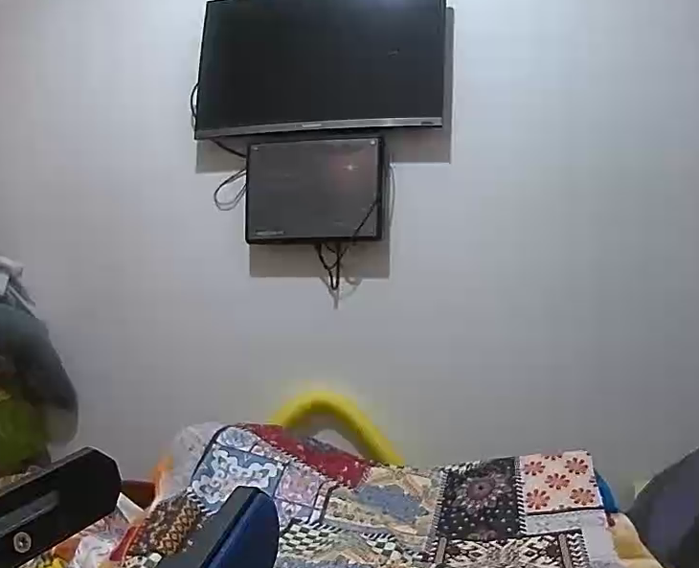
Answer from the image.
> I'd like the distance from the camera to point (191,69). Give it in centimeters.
175.0
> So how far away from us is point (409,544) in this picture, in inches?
31.5
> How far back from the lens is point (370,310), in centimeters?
168.8
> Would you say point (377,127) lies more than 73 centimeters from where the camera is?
yes
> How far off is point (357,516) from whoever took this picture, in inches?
32.7
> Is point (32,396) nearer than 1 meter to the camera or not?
no
